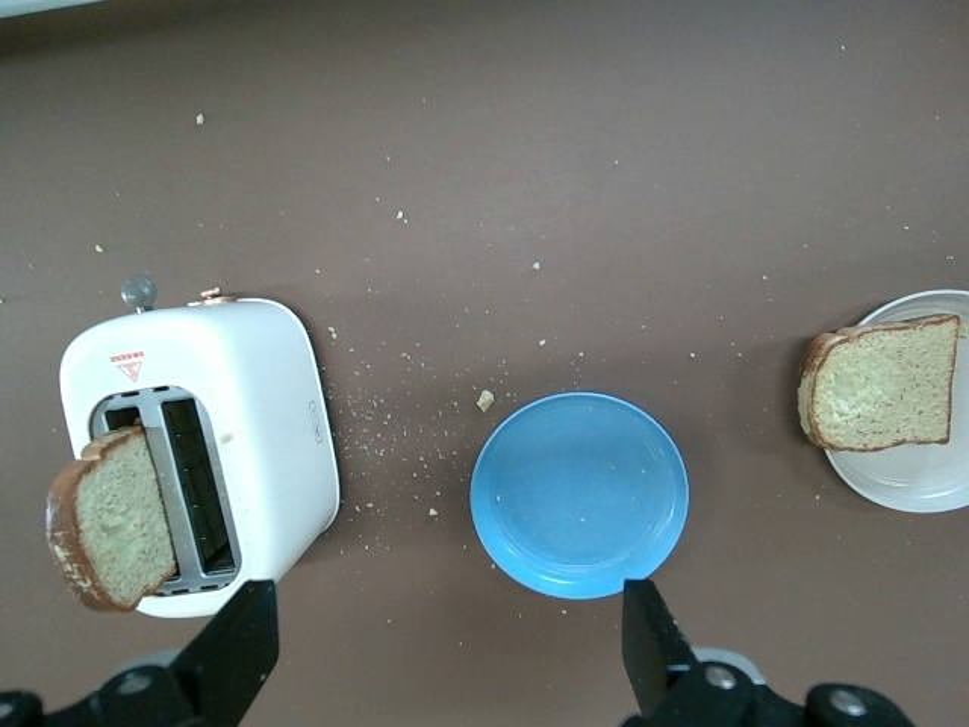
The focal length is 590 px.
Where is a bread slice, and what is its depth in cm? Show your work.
Location: (109, 538)
Edges: (87, 445), (126, 609)
Size in the image = √((126 - 87)² + (609 - 445)²) = 169 px
Actual size ≈ 10.5 cm
Distance from the camera = focal length · actual size / size in the image = 590 · 10.5 / 169 = 36.7 cm
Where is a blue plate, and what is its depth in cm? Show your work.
Location: (580, 488)
Edges: (471, 495), (688, 495)
Size in the image = 688 - 471 = 217 px
Actual size ≈ 19.7 cm
Distance from the camera = focal length · actual size / size in the image = 590 · 19.7 / 217 = 53.6 cm
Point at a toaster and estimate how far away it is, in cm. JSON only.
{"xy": [217, 374], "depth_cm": 39.3}
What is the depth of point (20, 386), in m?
0.57
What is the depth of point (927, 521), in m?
0.54
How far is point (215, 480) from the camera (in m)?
0.40
